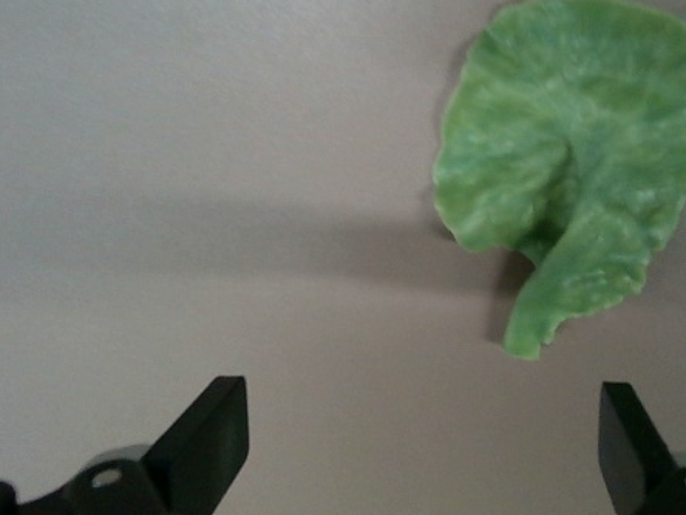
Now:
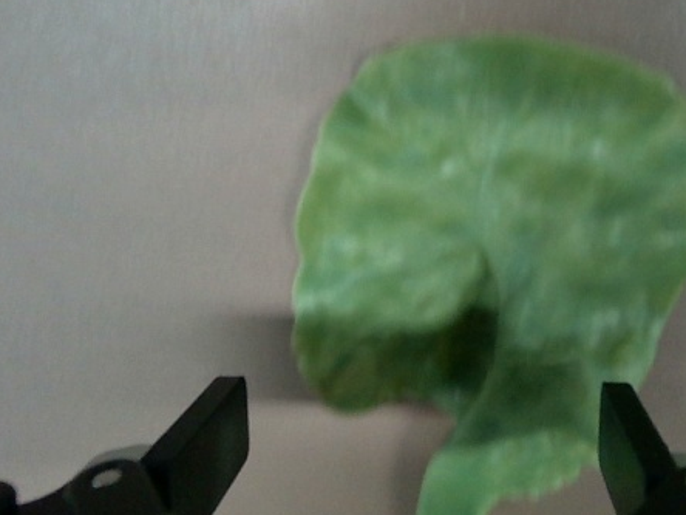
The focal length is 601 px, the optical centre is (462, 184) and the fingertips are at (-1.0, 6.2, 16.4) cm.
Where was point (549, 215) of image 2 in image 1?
[615, 119]
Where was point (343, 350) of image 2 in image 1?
[467, 207]
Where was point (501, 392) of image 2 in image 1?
[573, 240]
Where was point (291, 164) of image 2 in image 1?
[441, 78]
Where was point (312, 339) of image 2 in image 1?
[447, 199]
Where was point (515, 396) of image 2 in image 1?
[582, 243]
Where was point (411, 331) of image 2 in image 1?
[515, 196]
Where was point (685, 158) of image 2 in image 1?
out of view
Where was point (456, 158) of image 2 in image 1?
[556, 78]
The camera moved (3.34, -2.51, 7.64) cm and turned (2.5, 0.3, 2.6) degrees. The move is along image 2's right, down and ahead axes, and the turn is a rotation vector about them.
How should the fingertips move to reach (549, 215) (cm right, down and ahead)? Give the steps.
Match in image 1: (615, 119)
Lens distortion: small
With the camera's turn undone = (615, 119) rotated by (-2.5, -0.3, -2.6) degrees = (609, 139)
Shift in y = 139 - 215 = -76 px
Pixels from centre = 139 - 184 = -45 px
Depth = (focal length · move down - pixels from centre · move ahead) / shift = (601 · (-2.51) - (-45) · 7.64) / (-76) = (-1508.51 - (-343.8)) / (-76) = -1164.71 / (-76) = 15.3 cm
Right of the camera = (x - centre x) · depth / focal length = (549 - 462) · 15.3 / 601 = 2.2 cm
Down from the camera = (y - centre y) · depth / focal length = (215 - 184) · 15.3 / 601 = 0.8 cm
From the fingertips = (right, down, depth) - fingertips = (2.2, 0.8, 15.3) - (-1.0, 6.2, 16.4) = (3.2, -5.4, -1.1) cm
Between the fingers? no
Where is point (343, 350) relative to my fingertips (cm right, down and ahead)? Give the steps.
Match in image 1: (467, 207)
Lens distortion: small
With the camera's turn undone = (467, 207) rotated by (-2.5, -0.3, -2.6) degrees = (465, 233)
Shift in x = 465 - 343 = 122 px
Pixels from centre = 465 - 462 = 3 px
Depth = (focal length · move right - pixels from centre · move ahead) / shift = (601 · 3.34 - 3 · 7.64) / 122 = (2007.34 - 22.92) / 122 = 1984.42 / 122 = 16.3 cm
Right of the camera = (x - centre x) · depth / focal length = (343 - 462) · 16.3 / 601 = -3.2 cm
Down from the camera = (y - centre y) · depth / focal length = (350 - 184) · 16.3 / 601 = 4.5 cm
From the fingertips = (right, down, depth) - fingertips = (-3.2, 4.5, 16.3) - (-1.0, 6.2, 16.4) = (-2.2, -1.7, -0.1) cm
Between the fingers? maybe
